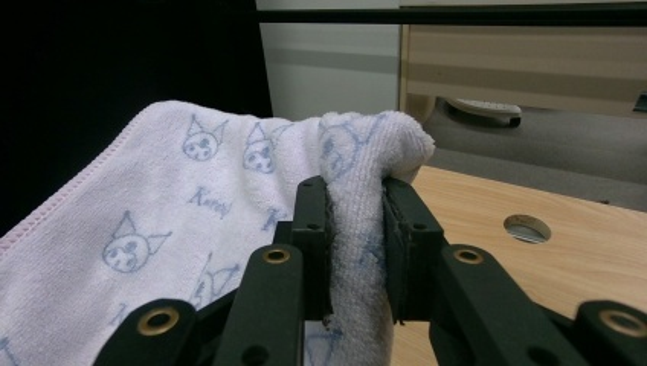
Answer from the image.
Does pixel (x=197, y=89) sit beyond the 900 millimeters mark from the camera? yes
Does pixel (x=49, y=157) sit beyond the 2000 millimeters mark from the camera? no
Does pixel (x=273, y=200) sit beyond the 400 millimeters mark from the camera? no
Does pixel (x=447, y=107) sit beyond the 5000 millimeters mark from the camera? no
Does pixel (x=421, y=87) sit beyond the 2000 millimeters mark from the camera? no
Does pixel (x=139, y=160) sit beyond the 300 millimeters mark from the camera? no
